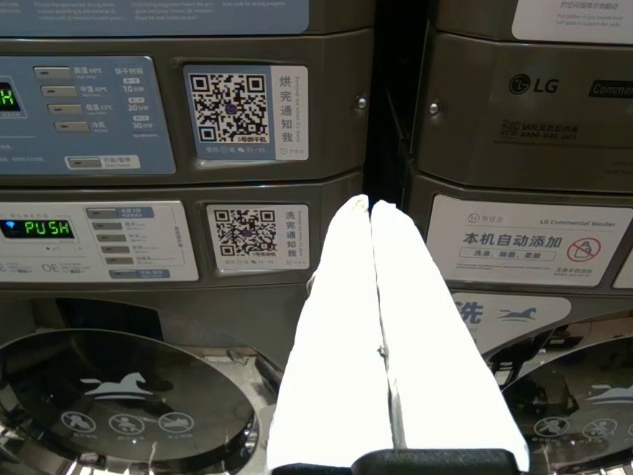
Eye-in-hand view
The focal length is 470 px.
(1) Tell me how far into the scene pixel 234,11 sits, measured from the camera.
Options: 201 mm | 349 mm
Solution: 349 mm
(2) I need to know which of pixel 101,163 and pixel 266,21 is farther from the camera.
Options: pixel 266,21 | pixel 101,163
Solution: pixel 101,163
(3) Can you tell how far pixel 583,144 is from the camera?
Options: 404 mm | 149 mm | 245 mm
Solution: 404 mm
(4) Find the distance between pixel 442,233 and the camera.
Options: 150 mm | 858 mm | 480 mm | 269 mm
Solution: 480 mm
